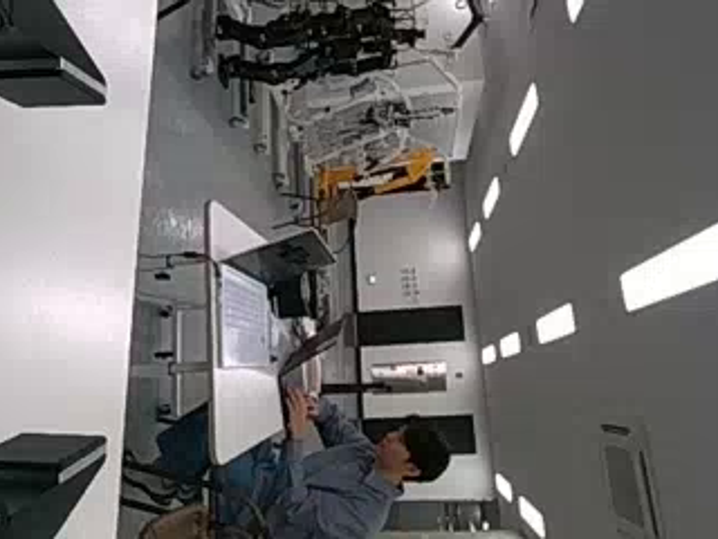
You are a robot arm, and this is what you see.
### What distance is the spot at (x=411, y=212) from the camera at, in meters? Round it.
Its depth is about 7.84m.

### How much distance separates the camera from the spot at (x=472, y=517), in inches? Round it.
It's roughly 289in from the lens.

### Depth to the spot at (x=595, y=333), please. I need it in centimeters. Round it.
I'd say 393cm.

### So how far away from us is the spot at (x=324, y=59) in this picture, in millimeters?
That's 3191mm.

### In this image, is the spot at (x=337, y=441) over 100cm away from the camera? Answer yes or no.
Yes

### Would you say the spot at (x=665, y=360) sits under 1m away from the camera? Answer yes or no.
No

